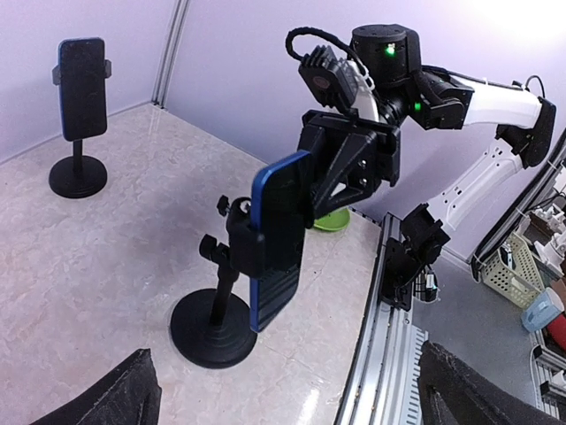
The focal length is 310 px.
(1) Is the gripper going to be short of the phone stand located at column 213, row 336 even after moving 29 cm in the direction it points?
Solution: No
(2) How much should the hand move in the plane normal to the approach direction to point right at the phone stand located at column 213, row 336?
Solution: 86 mm to the left, 204 mm down
